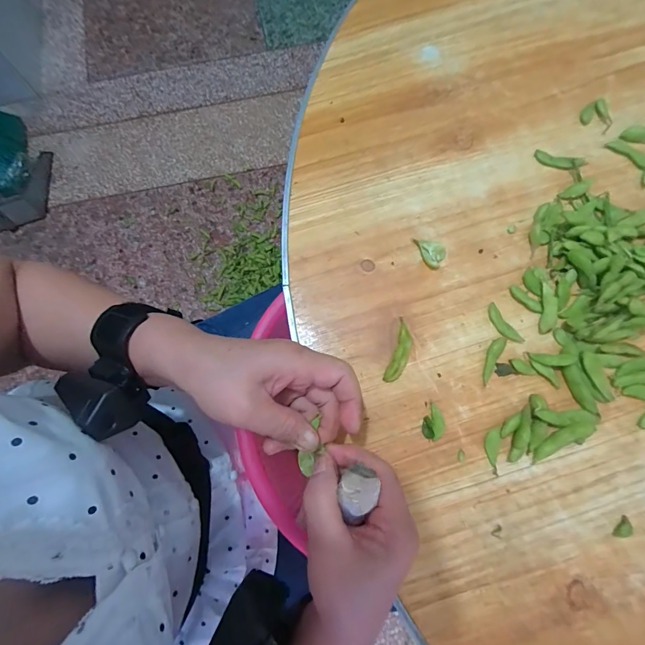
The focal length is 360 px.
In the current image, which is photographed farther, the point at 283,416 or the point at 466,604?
the point at 466,604

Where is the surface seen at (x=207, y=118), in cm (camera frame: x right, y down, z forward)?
(-41.6, -73.8, 130.6)

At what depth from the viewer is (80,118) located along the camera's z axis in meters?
1.319

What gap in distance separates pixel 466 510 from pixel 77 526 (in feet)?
0.852

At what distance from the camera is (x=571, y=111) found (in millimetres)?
369

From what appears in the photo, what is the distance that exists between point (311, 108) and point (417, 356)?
28.2cm

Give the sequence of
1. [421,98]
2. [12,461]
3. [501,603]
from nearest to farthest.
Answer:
[12,461] → [501,603] → [421,98]

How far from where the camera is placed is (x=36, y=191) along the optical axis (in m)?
1.188

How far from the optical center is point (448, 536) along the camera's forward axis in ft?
0.902

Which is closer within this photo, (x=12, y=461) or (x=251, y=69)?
(x=12, y=461)

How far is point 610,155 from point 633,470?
0.961 ft

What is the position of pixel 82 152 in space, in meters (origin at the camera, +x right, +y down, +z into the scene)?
(-0.853, -0.606, 1.284)

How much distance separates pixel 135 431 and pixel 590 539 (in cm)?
38.4

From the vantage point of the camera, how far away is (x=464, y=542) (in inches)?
10.78

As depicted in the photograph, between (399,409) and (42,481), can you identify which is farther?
(399,409)

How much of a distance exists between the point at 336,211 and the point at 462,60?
0.225 metres

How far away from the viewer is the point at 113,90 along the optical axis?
4.420ft

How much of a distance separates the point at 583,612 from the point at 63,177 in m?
1.650

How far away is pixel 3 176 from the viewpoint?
3.716ft

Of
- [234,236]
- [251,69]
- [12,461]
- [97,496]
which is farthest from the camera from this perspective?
[251,69]

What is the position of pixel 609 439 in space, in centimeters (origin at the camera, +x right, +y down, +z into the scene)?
(23.2, 9.4, 29.0)

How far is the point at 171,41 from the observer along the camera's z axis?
1.376 metres

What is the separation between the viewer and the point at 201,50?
4.468 ft
